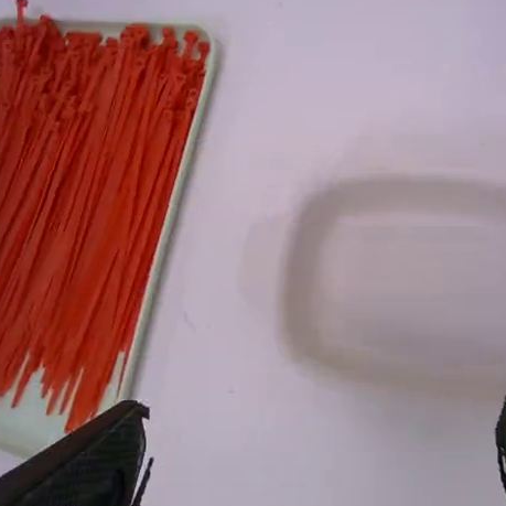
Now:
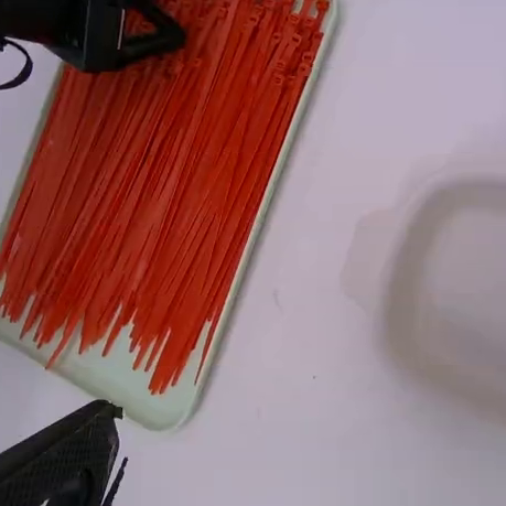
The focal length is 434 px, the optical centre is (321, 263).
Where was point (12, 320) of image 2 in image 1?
out of view
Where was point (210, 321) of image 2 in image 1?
[123, 351]
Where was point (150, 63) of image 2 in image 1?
[43, 110]
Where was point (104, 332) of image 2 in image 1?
[12, 383]
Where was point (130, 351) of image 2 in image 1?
[42, 397]
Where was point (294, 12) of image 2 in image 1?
[178, 55]
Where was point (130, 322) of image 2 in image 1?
[40, 367]
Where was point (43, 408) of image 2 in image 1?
out of view
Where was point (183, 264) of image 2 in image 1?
[91, 299]
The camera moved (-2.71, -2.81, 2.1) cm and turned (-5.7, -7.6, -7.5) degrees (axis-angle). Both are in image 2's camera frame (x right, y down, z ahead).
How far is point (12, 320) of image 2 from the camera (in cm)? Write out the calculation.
Same point in image 1: out of view, so can't triangulate
Depth by eye ~ 40.1 cm
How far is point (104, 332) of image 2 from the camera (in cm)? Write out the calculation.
Same point in image 1: (12, 383)
Lens distortion: small
Without the rotation = (12, 383) rotated by (5.7, 7.6, 7.5) degrees = (87, 297)
Parallax in y = 297 - 332 = -35 px
Pixels from centre = 297 - 263 = 34 px
Depth = (focal length * move down - pixels from centre * move ahead) / parallax = (434 * (-2.81) - 34 * 2.1) / (-35) = (-1219.54 - 71.4) / (-35) = -1290.94 / (-35) = 36.9 cm
